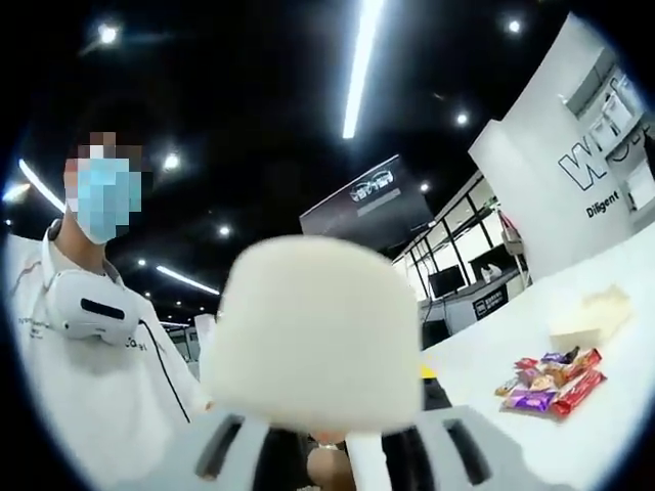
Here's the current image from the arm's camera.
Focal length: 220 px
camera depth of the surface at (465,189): 351.7 cm
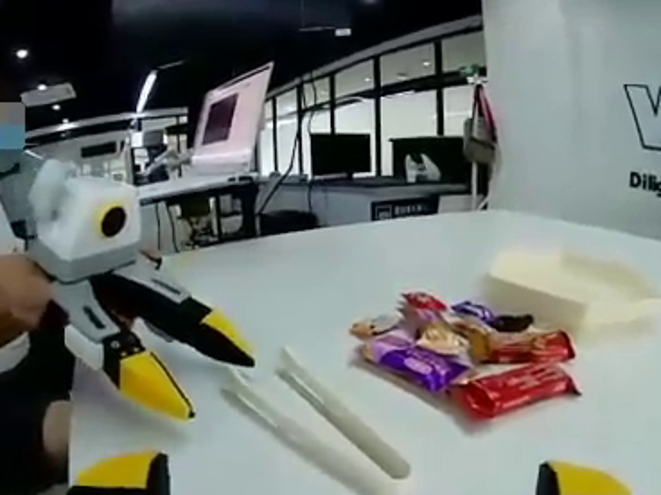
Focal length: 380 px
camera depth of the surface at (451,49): 347.3 cm
